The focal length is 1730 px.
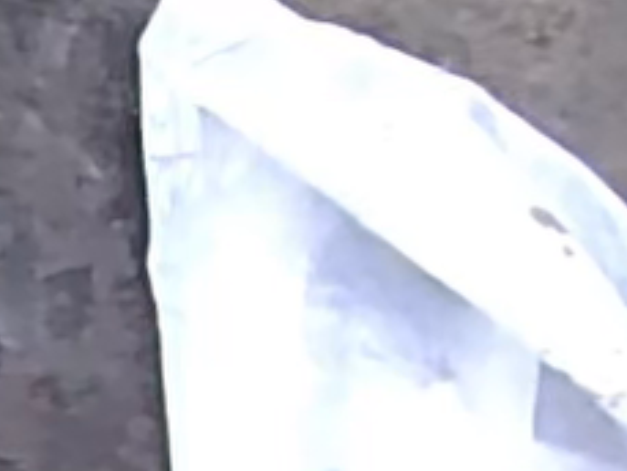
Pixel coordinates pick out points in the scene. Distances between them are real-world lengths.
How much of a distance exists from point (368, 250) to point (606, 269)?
0.215 ft

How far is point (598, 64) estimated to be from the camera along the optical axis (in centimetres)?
47.6

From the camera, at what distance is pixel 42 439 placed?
0.47 meters

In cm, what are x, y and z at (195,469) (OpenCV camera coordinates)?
(-3.1, 6.1, 45.2)

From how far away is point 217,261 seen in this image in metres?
0.45

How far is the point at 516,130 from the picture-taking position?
1.487 ft

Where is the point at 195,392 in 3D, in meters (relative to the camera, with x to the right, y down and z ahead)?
(-0.031, 0.041, 0.452)

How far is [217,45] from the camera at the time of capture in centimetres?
44.2

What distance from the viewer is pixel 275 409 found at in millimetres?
455

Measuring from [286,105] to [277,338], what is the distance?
0.202 ft

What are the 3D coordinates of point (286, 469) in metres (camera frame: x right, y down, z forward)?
(-0.007, 0.062, 0.453)

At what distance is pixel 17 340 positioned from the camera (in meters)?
0.47

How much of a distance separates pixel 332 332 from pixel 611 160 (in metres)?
0.09

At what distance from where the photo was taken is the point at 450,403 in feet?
1.50

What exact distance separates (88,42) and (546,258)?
0.14 m

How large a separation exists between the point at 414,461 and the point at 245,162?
9.1 centimetres

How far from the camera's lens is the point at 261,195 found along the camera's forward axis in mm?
458

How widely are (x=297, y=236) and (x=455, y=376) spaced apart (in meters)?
0.06
